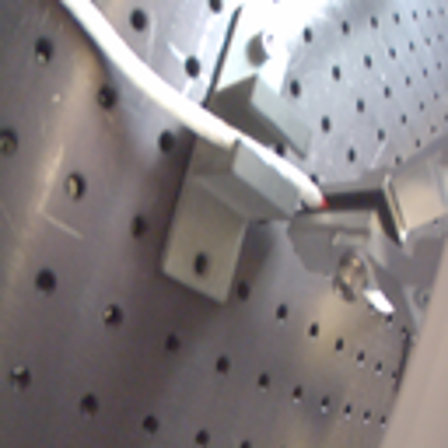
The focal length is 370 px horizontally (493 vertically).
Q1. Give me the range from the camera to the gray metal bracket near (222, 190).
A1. 128 millimeters

